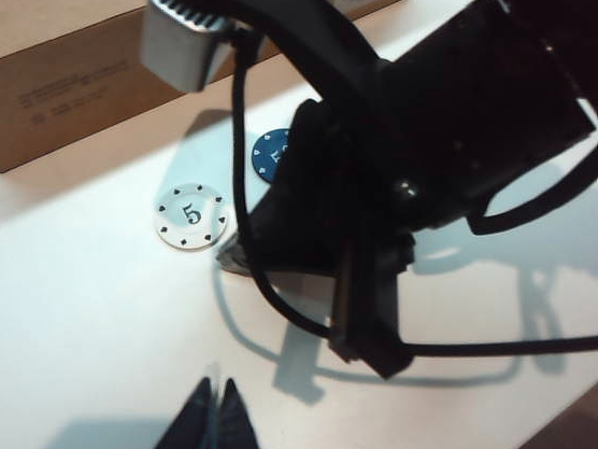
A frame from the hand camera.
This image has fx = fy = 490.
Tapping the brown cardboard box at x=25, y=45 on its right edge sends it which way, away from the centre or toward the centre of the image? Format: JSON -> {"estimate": "away from the centre"}
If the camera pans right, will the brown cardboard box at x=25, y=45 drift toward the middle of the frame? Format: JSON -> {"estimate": "no"}
